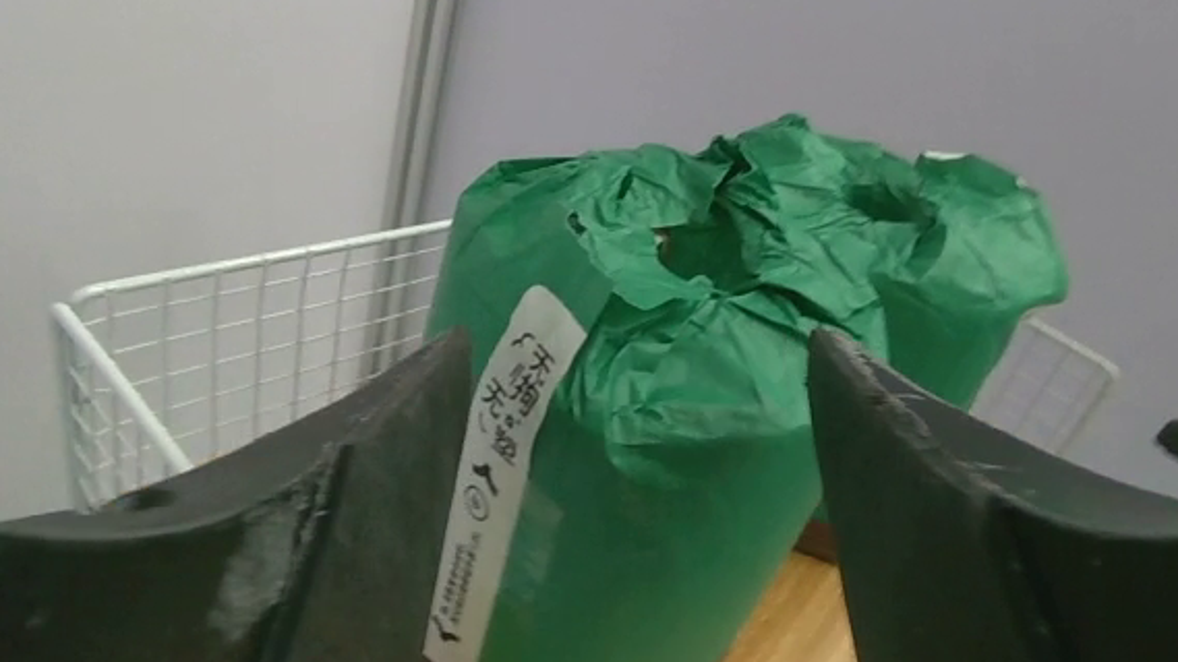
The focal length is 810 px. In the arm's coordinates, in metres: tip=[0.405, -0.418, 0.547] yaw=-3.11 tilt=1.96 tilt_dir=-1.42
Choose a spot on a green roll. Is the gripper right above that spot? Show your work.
Green roll: pixel (634, 489)
Going straight down, the gripper lands at: (609, 424)
Offset right in the image ≈ 0.008 m
Offset up in the image ≈ -0.005 m
Image right, in the arm's axes = (cos(yaw), sin(yaw)) = (cos(-3.11), sin(-3.11)) = (-1.000, -0.032)
Image up, in the arm's axes = (-sin(yaw), cos(yaw)) = (0.032, -1.000)
Move = offset right × image right + offset up × image up = 0.008 × (-1.000, -0.032) + (-0.005) × (0.032, -1.000) = (-0.008, 0.005) m
Target = tip + move = (0.405, -0.418) + (-0.008, 0.005) = (0.397, -0.413) m
Distance to move = √((-0.008)² + 0.005²) = 0.009 m
Lined up (within 0.02 m)? 0.009 < 0.02, so yes
